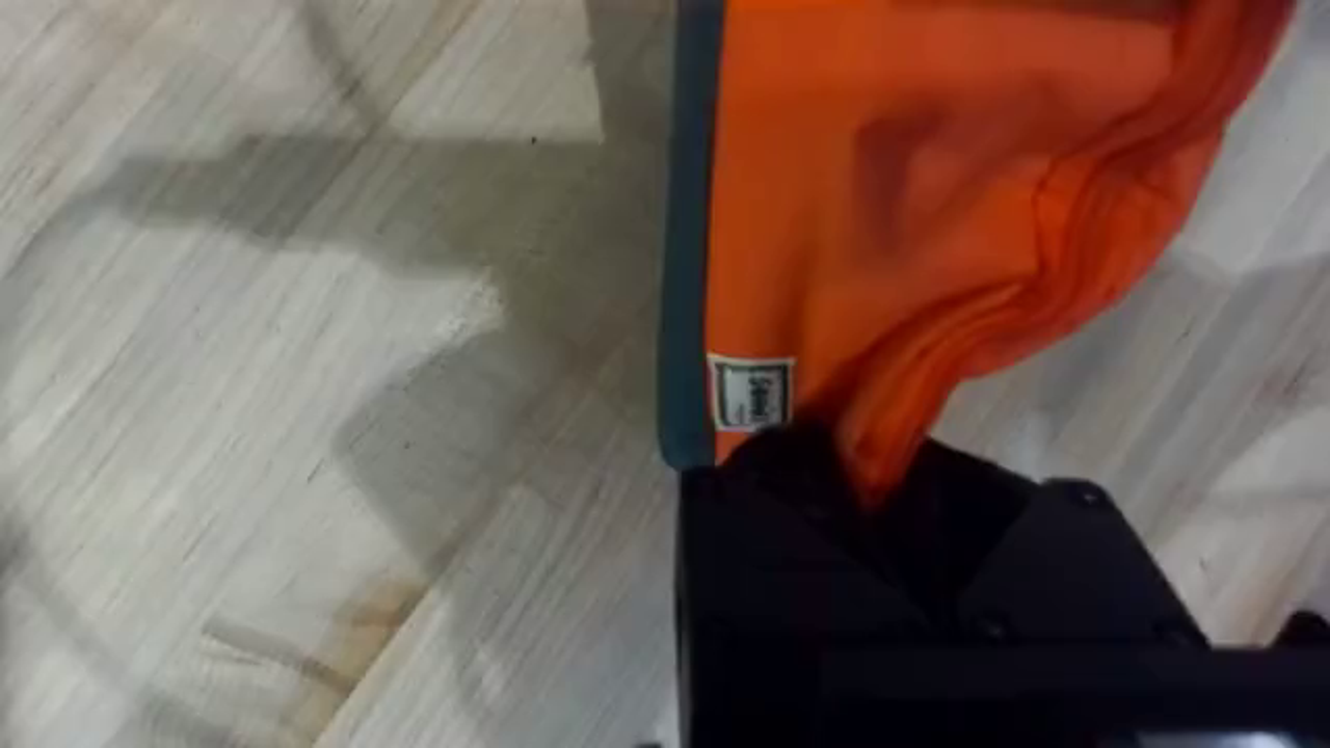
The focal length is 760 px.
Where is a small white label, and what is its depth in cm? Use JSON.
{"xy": [751, 381], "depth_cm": 17.1}
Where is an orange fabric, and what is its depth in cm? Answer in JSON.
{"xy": [940, 227], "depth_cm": 14.7}
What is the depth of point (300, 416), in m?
0.214
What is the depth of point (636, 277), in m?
0.236
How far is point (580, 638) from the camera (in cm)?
24.4
